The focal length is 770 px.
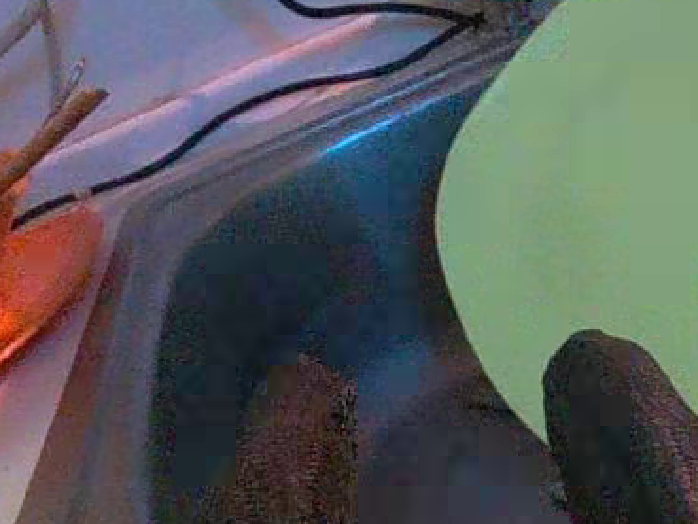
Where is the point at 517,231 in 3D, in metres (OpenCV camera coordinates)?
(0.066, -0.011, 0.301)

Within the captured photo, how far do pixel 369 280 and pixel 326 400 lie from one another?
0.375 m

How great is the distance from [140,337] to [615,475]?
27.1 centimetres

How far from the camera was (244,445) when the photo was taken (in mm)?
79

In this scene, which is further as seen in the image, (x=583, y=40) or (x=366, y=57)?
(x=366, y=57)

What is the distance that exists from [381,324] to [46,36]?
0.274 metres

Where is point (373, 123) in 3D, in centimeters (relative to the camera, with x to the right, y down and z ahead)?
(1.4, -7.9, 45.3)

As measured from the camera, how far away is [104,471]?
0.778 feet

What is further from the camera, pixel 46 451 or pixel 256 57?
pixel 256 57

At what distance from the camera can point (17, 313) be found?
1.224 feet

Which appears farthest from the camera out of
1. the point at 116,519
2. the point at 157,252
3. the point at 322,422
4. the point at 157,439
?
the point at 157,252

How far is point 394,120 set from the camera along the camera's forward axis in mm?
452

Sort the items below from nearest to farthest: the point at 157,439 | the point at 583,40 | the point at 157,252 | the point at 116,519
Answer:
the point at 116,519 < the point at 157,439 < the point at 583,40 < the point at 157,252

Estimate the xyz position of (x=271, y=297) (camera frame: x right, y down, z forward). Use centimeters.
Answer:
(-4.2, 2.1, 42.3)

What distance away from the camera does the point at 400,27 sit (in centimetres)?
52.0

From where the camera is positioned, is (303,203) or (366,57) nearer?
(303,203)

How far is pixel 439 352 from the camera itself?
19.02 inches

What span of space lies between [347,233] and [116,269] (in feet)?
0.436

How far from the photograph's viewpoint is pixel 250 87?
527mm

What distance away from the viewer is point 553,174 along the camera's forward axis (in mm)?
297

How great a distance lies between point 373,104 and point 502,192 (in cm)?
17.0

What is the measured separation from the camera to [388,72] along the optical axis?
51.9 centimetres

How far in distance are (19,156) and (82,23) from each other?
8.38 inches
